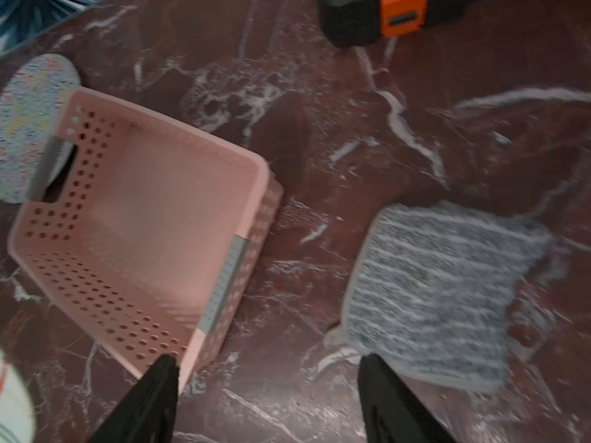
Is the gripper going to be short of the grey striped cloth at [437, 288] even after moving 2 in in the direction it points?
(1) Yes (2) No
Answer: (1)
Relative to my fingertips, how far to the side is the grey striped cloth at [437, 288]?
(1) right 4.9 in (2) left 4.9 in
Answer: (1)
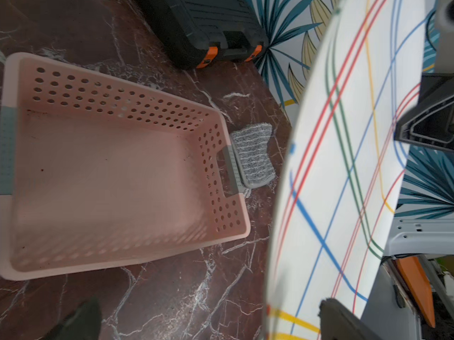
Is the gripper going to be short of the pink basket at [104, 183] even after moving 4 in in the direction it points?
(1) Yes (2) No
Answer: (1)
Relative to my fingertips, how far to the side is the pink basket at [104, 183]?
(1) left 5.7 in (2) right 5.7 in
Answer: (1)
